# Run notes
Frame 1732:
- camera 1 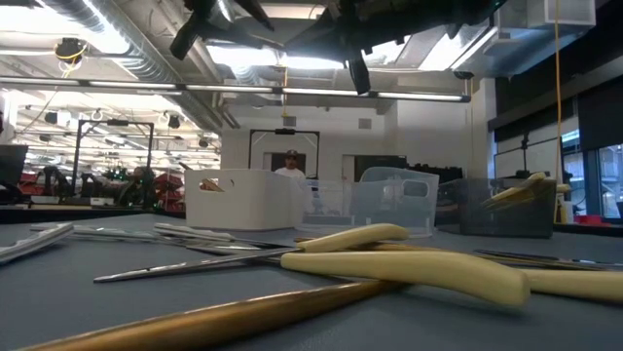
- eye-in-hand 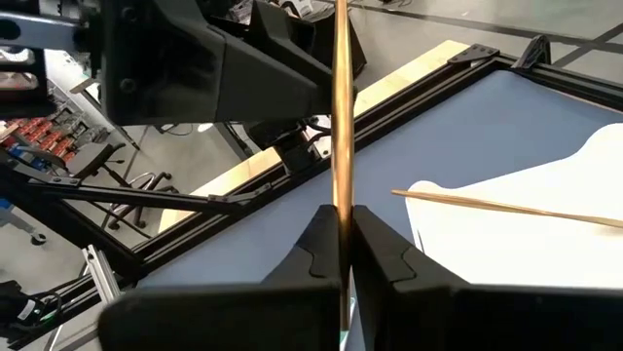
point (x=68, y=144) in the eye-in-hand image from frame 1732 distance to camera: 342.1 centimeters.
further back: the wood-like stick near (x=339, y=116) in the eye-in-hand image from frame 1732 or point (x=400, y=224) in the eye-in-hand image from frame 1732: Point (x=400, y=224) in the eye-in-hand image from frame 1732.
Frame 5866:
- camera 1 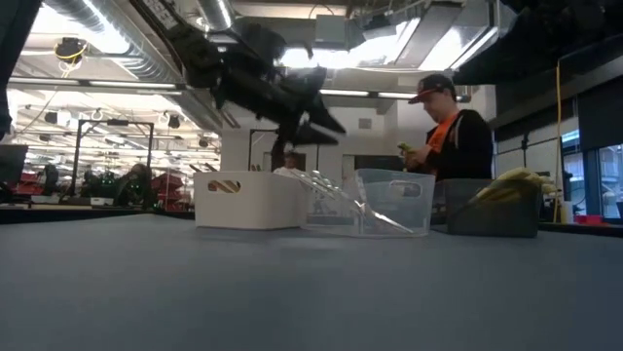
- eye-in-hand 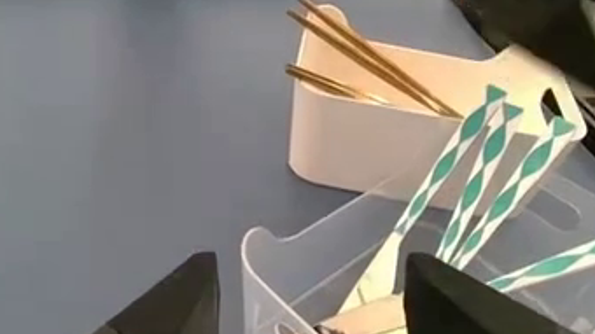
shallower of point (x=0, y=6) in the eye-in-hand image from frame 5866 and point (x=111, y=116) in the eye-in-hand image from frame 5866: Point (x=111, y=116) in the eye-in-hand image from frame 5866.
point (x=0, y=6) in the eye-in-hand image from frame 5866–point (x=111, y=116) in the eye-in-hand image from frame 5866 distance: 22.7 centimeters.
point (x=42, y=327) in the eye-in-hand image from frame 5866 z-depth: 29.4 centimeters.
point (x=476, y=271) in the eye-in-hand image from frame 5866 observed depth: 37.8 centimeters.
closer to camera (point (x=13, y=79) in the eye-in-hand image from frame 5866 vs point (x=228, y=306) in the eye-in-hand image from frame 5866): Point (x=228, y=306) in the eye-in-hand image from frame 5866.
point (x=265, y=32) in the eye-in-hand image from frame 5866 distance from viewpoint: 60.2 centimeters.
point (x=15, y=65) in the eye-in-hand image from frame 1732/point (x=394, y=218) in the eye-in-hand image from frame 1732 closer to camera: Point (x=15, y=65) in the eye-in-hand image from frame 1732.
